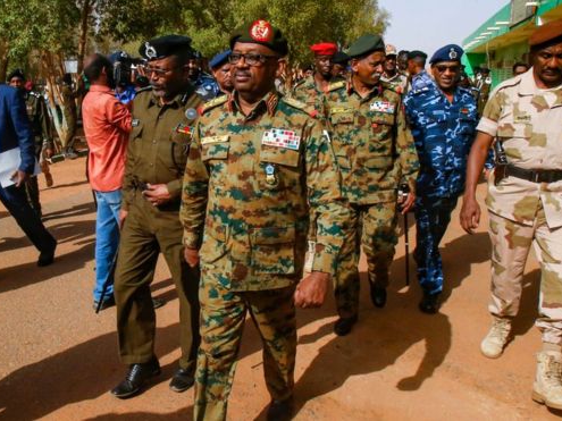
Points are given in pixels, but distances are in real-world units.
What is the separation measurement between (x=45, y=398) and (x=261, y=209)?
190 cm

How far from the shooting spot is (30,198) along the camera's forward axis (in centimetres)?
712

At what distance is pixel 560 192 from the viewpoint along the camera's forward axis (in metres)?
3.51

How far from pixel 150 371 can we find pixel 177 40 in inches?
79.8

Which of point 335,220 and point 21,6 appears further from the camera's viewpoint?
point 21,6

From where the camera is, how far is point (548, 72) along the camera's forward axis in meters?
3.43

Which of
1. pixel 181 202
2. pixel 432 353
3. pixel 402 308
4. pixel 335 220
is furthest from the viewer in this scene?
pixel 402 308

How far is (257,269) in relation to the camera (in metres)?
2.68

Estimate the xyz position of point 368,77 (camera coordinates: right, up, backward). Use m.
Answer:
(0.64, 0.98, -4.20)

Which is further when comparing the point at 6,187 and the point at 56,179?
the point at 56,179

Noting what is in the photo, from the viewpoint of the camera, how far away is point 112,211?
4354 millimetres

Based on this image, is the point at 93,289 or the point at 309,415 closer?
the point at 309,415

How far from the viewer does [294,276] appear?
9.12ft

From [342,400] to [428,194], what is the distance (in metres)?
2.00

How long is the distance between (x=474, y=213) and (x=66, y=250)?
471cm

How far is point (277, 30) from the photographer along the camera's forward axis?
2584 mm

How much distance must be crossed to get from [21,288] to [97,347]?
1641 mm

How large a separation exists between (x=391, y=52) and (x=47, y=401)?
6.80 metres

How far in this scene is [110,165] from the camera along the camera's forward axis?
4.26 metres

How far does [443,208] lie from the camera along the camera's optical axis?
185 inches

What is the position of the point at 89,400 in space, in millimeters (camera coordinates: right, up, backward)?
(-1155, -1142, -3339)

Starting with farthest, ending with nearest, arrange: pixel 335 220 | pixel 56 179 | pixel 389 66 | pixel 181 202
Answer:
pixel 56 179
pixel 389 66
pixel 181 202
pixel 335 220

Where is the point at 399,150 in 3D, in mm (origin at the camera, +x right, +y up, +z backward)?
(889, 454, -4303)
